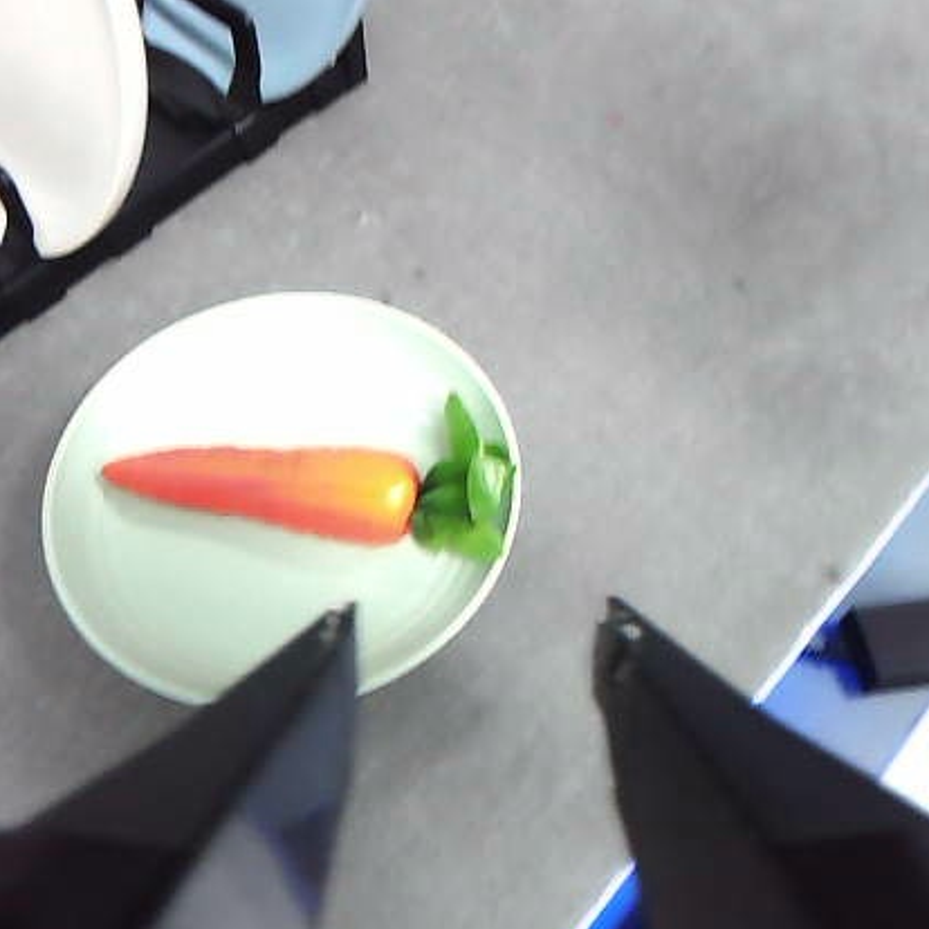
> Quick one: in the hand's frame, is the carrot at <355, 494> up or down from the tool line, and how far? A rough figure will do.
0.10m down
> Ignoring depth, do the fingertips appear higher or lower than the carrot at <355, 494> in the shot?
lower
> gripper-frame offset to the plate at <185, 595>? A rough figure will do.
0.12m to the left, 0.14m down, 0.26m forward
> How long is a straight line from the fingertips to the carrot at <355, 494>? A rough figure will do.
0.29m
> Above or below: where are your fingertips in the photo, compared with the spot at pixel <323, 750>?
above
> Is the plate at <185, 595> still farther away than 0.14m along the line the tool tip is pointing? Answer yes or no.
yes
